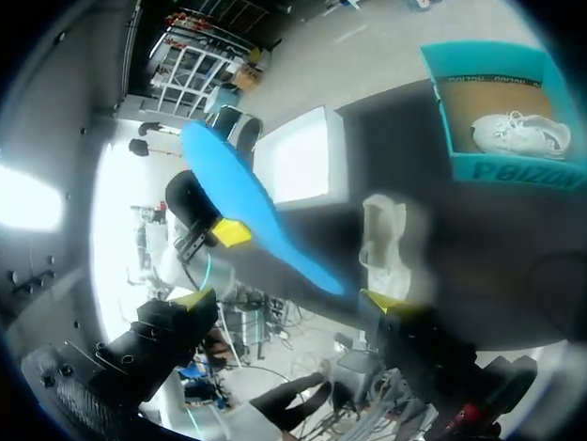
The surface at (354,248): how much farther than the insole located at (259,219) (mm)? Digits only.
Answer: 383
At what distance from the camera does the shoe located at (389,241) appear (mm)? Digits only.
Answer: 396
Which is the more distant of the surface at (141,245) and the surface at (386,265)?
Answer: surface at (141,245)
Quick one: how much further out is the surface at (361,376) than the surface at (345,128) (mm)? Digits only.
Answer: 274
